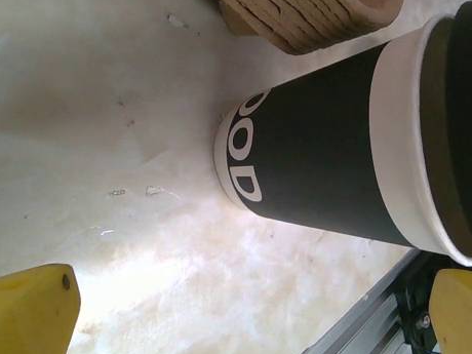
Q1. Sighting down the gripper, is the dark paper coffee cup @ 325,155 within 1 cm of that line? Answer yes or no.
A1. No

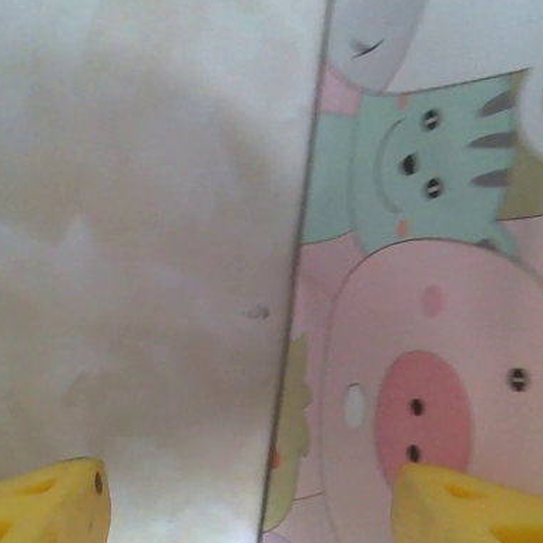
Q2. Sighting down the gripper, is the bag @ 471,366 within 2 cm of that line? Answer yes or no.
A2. No

